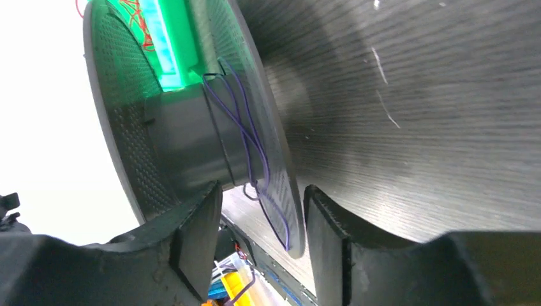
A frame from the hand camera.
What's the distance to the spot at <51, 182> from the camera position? 728 mm.
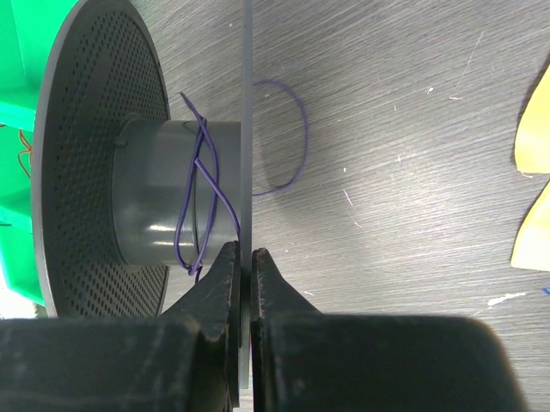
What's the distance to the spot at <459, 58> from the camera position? 258 mm.
